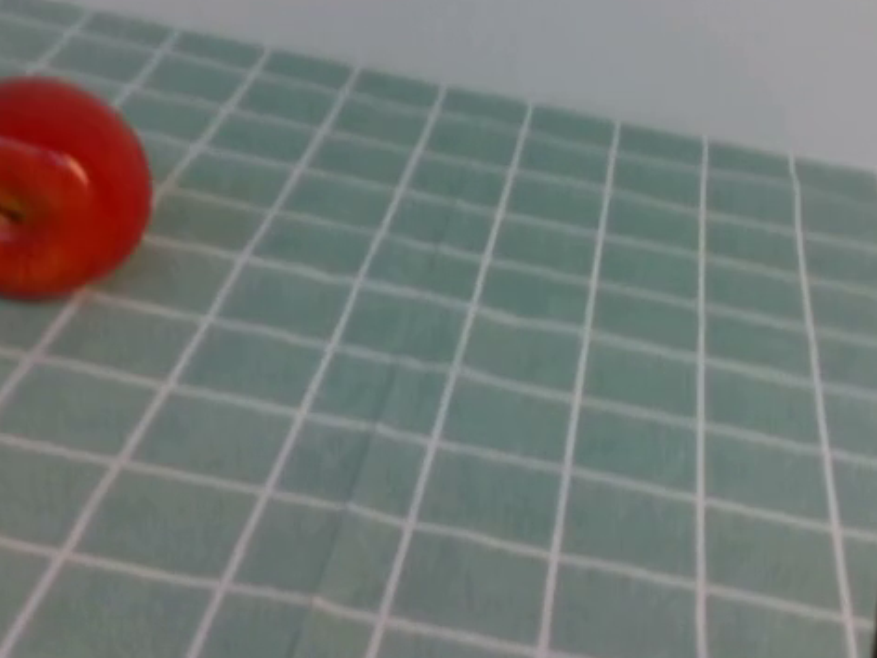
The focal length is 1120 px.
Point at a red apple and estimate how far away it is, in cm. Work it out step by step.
Pixel: (32, 184)
Opposite edges: (38, 77), (38, 300)
Apparent size = 300 - 77 = 223 px
Physical size ~ 7.9 cm
Depth = focal length * physical size / apparent size = 1120 * 7.9 / 223 = 39.7 cm
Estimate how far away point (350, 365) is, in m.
0.431
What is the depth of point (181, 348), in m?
0.420
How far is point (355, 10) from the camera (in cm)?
60.3
